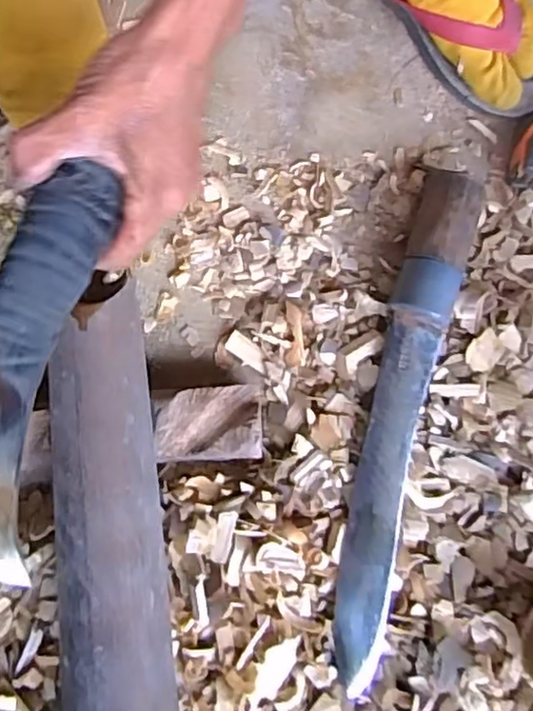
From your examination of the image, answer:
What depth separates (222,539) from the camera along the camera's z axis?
407 mm

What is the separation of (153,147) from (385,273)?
0.235 meters

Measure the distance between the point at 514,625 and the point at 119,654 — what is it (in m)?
0.232

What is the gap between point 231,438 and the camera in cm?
40.7

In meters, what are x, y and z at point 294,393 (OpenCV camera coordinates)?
(0.018, 0.023, 0.446)

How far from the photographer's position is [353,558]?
0.418 m

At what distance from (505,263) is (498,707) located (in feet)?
0.895

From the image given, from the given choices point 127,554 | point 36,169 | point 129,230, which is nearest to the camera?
point 36,169

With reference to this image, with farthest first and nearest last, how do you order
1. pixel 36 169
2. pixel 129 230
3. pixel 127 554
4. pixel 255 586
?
pixel 255 586, pixel 127 554, pixel 129 230, pixel 36 169

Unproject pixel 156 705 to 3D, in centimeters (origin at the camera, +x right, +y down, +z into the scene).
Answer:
(-5.4, 16.6, 34.5)

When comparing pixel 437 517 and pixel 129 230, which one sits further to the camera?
pixel 437 517

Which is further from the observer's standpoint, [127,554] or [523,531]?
[523,531]

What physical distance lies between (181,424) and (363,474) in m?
0.118

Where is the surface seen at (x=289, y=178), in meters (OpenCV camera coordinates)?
(0.017, -0.132, 0.473)

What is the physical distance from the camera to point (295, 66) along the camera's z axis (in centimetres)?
48.5

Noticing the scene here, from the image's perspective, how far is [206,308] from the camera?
456 mm

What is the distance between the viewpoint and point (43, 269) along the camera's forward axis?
271mm

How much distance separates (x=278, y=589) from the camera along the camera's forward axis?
1.348ft

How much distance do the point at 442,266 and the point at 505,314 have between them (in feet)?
0.211

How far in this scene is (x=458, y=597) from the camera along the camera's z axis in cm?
42.9

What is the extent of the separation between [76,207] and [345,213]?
0.799ft

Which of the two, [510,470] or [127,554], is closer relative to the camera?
[127,554]

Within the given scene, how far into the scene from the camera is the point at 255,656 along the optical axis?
0.396 meters
